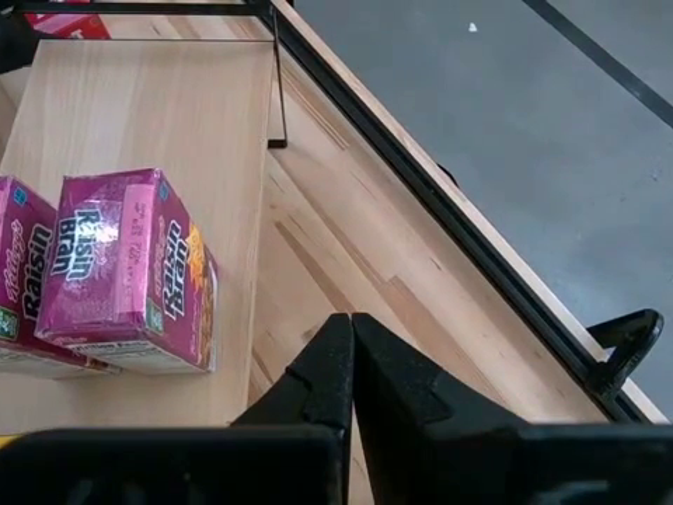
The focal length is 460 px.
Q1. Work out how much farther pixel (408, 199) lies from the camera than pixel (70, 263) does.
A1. That's about 32.0cm.

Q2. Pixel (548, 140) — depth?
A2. 155.9cm or so.

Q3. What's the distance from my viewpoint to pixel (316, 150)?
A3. The camera is 50.8cm from pixel (316, 150).

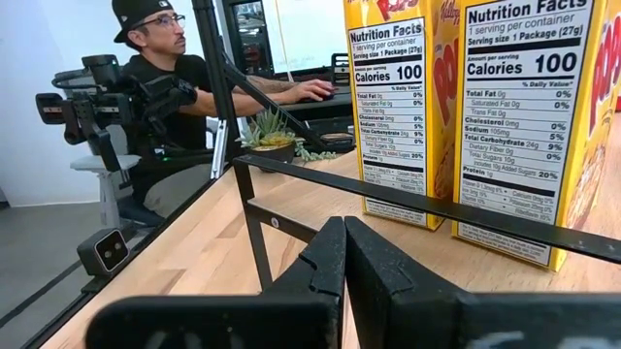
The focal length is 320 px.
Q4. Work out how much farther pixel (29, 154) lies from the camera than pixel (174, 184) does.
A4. That's about 169.6cm.

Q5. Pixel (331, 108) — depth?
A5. 113.1cm or so.

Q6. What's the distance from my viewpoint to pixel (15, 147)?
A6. The camera is 245.1cm from pixel (15, 147).

